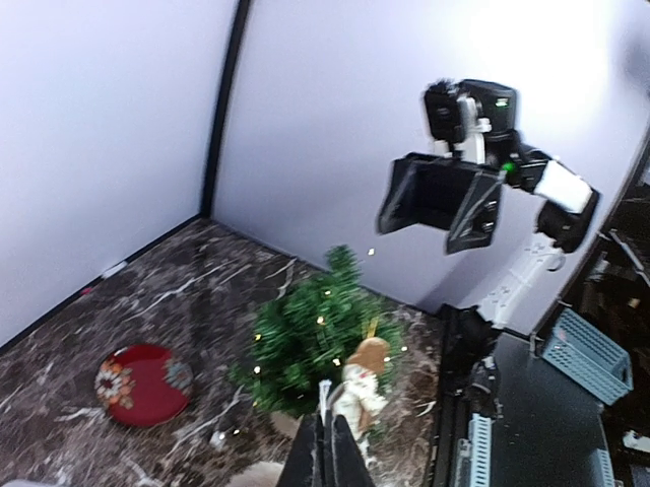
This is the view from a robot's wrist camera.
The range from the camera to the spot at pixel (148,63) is 0.56 metres.
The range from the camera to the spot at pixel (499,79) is 0.62 metres.
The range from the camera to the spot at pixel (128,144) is 0.61 metres.
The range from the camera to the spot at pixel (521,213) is 0.72 metres.
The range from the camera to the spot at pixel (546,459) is 0.50 metres.
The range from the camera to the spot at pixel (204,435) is 0.44 metres.
